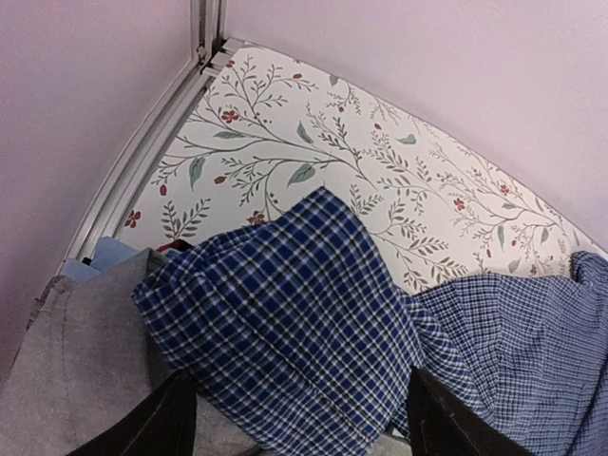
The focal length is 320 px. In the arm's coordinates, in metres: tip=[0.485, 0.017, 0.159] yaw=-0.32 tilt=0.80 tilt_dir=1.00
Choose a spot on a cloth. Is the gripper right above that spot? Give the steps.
Cloth: pixel (288, 322)
Going straight down, the gripper lands at: (293, 381)
Gap right in the picture ≈ -0.004 m
Gap up in the picture ≈ 0.022 m
Picture right, in the arm's axes = (cos(yaw), sin(yaw)) = (cos(-0.32), sin(-0.32)) = (0.949, -0.315)
Picture up, in the arm's axes = (-sin(yaw), cos(yaw)) = (0.315, 0.949)
Move = gap right * picture right + gap up * picture up = -0.004 * (0.949, -0.315) + 0.022 * (0.315, 0.949) = (0.003, 0.022) m
Target = tip + move = (0.485, 0.017) + (0.003, 0.022) = (0.488, 0.039) m
Distance to move = sqrt(0.003^2 + 0.022^2) = 0.022 m
Lined up (within 0.02 m)? 0.022 >= 0.02, so no
